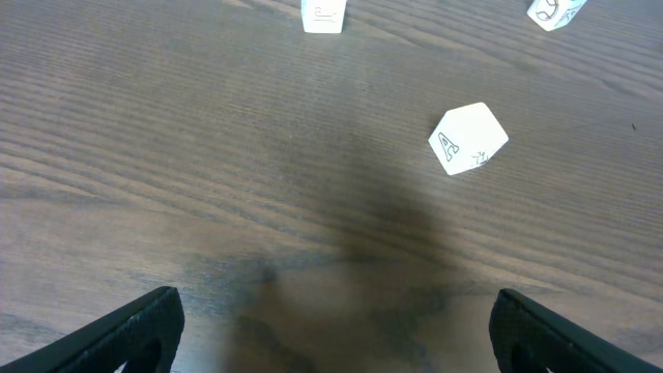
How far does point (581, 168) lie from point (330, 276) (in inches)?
7.70

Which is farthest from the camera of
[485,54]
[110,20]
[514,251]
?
[485,54]

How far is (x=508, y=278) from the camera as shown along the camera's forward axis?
7.50 inches

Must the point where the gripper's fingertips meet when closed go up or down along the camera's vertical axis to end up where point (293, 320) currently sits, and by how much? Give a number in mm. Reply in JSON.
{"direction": "down", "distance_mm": 32}

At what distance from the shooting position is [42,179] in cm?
18.1

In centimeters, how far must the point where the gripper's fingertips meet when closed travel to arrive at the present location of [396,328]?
9.0

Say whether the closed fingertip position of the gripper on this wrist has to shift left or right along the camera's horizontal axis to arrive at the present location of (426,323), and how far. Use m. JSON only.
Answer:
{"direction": "right", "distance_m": 0.049}

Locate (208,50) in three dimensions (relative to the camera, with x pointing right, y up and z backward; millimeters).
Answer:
(-90, 98, -240)

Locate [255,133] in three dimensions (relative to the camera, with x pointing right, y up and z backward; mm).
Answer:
(-50, 34, -213)

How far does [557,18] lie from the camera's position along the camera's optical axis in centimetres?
29.7

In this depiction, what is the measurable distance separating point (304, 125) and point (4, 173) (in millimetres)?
167

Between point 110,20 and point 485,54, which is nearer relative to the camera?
point 110,20

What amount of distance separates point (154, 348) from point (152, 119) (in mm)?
164

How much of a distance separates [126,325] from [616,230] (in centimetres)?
26.9

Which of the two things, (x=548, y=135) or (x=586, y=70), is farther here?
(x=586, y=70)

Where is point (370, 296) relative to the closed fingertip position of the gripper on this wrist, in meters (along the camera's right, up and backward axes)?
(0.020, -0.024, -0.080)

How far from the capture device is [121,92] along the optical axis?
214mm

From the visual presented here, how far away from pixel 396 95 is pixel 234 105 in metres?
0.113

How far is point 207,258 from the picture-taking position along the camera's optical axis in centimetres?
17.4

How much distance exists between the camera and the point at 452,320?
17.6 cm

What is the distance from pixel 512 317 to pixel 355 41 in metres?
0.235

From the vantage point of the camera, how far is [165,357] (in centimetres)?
8.7

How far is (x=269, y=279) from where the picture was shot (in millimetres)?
173

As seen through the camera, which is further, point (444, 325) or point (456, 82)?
point (456, 82)

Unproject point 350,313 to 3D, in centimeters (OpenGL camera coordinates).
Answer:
(0.8, -6.4, -17.1)

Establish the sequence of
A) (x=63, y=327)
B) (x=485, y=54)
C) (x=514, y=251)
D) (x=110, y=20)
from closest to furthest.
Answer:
(x=63, y=327) → (x=514, y=251) → (x=110, y=20) → (x=485, y=54)

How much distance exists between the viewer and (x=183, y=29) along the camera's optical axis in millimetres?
246
